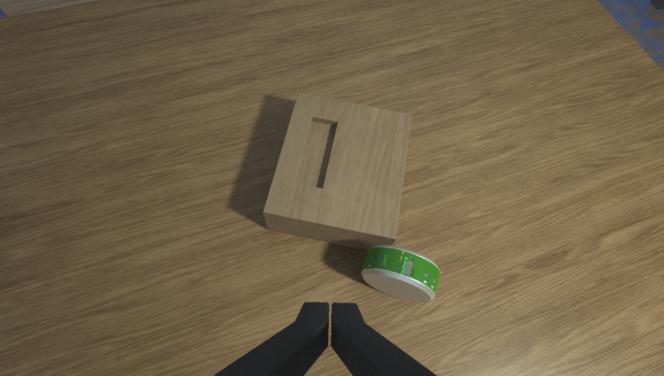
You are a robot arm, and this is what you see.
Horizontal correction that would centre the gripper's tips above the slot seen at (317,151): 22.8 centimetres
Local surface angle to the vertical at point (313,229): 0 deg
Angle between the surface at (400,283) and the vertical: 1 deg
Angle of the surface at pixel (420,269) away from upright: 73 deg
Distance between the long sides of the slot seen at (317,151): 3.4 centimetres
